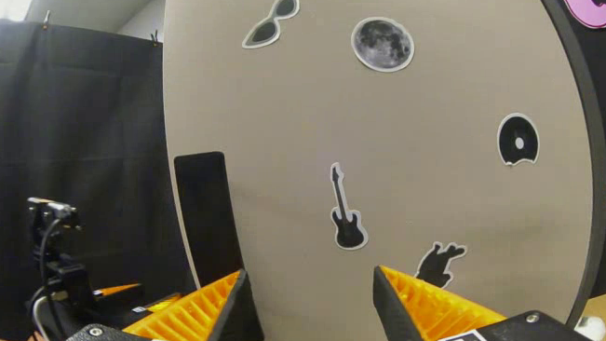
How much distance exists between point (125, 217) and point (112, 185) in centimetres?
12.1

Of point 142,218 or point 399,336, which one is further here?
point 142,218

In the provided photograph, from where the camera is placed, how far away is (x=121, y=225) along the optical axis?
0.779m

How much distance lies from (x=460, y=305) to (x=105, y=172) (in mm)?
986

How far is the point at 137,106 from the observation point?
81.1cm

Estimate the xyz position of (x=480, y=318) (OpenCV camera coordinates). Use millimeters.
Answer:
(67, 67, 87)

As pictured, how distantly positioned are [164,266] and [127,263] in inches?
5.06

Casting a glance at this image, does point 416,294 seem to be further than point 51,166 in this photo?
No

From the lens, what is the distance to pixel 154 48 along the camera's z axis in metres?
0.839

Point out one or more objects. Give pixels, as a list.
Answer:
- dark handle [208, 213]
- cabinet door [376, 168]

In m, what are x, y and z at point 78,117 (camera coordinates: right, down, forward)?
(-0.814, -0.186, 0.841)

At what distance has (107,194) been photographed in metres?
0.791

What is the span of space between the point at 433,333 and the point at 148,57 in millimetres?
1059

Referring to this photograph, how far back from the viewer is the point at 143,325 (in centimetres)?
9.0

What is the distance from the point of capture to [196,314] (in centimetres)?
10.8

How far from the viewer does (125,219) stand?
30.75 inches

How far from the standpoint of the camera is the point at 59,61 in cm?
80.8
